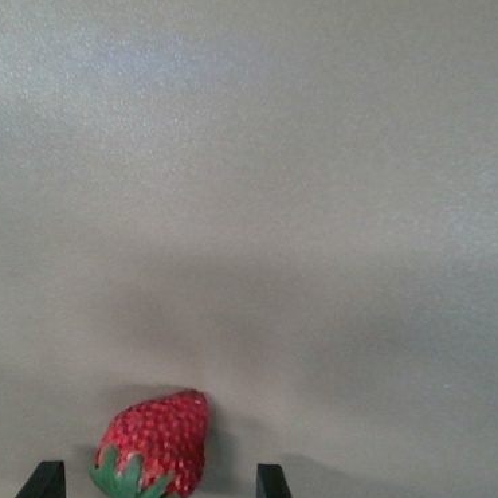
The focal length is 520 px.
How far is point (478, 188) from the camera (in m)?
0.143
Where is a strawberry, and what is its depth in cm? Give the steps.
Pixel: (148, 466)
Endpoints: (105, 432), (202, 466)
Size in pixels = √((202 - 105)² + (466 - 432)²) = 103 px
Real size ≈ 2.9 cm
Distance = focal length · real size / size in pixels = 520 · 2.9 / 103 = 14.6 cm
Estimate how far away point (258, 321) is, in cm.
15.6
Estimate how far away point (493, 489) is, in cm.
16.1
